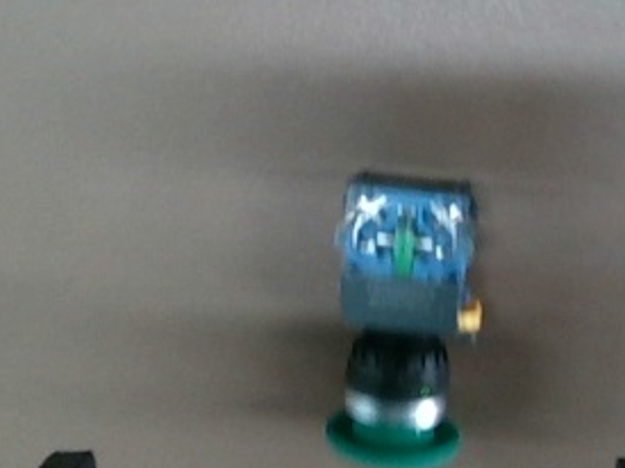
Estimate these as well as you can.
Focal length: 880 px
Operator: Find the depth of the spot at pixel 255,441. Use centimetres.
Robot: 28.8 cm
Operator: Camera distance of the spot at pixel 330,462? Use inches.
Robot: 11.2 in
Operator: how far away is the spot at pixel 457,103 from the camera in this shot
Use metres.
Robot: 0.249 m
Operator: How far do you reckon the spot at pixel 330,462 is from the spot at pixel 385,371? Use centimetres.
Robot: 5.5 cm
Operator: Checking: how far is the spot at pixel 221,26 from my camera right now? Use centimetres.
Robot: 25.8 cm
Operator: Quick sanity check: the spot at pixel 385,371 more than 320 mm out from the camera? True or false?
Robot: False
